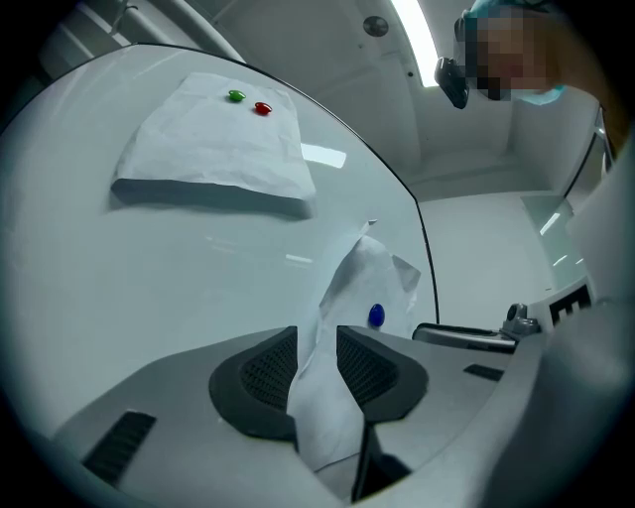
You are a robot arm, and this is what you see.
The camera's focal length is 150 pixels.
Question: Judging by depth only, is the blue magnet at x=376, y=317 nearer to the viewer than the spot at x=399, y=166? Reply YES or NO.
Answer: YES.

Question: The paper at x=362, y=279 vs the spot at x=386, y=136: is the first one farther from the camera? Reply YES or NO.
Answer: NO.

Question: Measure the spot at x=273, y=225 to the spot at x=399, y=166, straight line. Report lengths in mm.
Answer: Approximately 2645 millimetres.

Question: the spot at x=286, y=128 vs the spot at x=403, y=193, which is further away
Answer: The spot at x=403, y=193.

